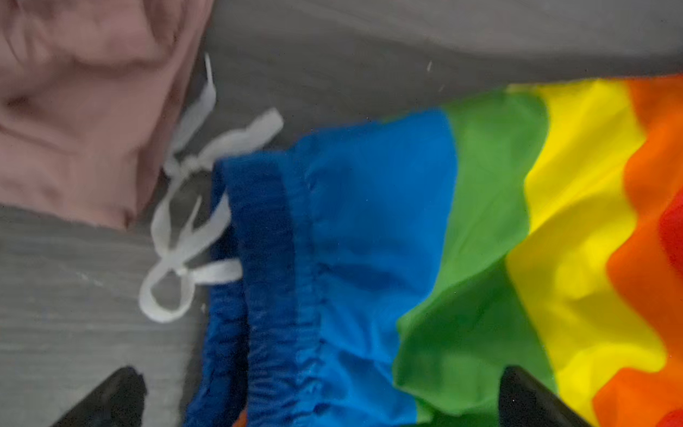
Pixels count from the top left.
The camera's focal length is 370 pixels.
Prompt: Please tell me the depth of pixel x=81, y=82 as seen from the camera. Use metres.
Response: 0.120m

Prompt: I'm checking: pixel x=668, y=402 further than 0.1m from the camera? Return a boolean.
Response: true

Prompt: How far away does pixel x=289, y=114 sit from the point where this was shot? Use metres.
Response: 0.167m

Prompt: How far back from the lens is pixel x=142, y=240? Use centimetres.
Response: 14.9cm

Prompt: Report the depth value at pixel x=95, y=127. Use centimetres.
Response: 11.9cm

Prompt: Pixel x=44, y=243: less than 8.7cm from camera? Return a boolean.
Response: false

